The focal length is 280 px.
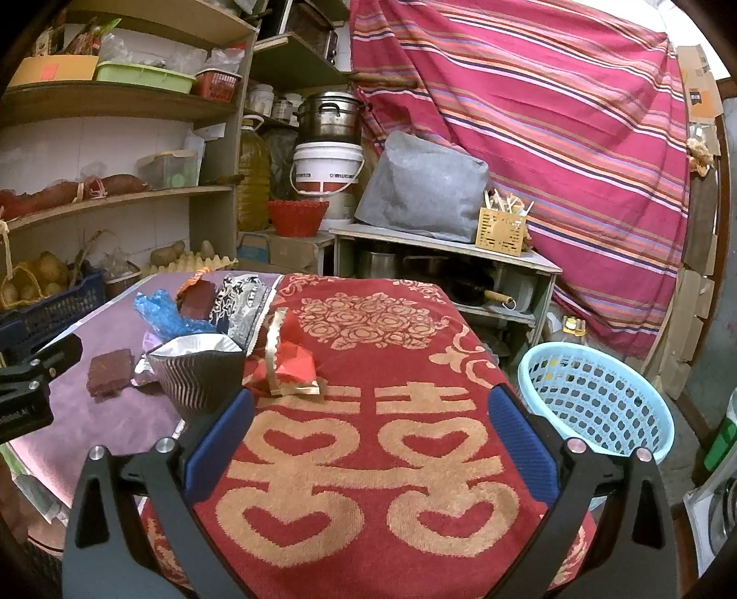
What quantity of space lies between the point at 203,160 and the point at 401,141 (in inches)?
29.17

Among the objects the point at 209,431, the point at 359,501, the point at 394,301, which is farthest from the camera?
the point at 394,301

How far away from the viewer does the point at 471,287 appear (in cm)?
88.3

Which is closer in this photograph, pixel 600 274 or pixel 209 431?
pixel 209 431

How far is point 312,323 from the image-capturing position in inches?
16.26

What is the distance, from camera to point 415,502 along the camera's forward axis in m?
0.161

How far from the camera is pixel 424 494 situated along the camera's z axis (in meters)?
0.168

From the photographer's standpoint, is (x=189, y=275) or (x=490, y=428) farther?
(x=189, y=275)

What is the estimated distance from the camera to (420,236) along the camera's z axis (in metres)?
0.942

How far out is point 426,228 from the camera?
942 millimetres

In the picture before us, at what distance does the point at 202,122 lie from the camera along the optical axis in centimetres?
76.7

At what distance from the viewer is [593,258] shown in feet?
3.170

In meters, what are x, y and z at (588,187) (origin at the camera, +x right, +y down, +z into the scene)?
(0.953, -0.500, 0.887)

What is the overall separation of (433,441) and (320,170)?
1059mm

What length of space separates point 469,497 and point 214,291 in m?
0.368

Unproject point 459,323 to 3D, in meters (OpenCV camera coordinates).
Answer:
(0.144, 0.033, 0.438)

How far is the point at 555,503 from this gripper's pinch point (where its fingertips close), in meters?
0.097

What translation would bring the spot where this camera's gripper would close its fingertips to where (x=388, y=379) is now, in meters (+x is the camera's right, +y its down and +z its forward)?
(0.019, 0.047, 0.171)

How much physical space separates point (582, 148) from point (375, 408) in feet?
4.462

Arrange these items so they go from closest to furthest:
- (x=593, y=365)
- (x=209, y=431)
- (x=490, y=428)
(x=209, y=431) → (x=490, y=428) → (x=593, y=365)

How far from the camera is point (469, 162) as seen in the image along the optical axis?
81.6cm

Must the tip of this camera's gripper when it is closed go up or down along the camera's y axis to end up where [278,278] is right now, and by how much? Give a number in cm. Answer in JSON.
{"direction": "up", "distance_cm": 8.5}

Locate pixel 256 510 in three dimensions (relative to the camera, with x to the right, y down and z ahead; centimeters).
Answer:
(-7.6, 13.9, 14.1)

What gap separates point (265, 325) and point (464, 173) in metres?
0.802

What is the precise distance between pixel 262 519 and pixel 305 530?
30 millimetres

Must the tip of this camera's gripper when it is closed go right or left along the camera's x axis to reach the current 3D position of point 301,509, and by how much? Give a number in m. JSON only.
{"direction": "left", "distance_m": 0.046}
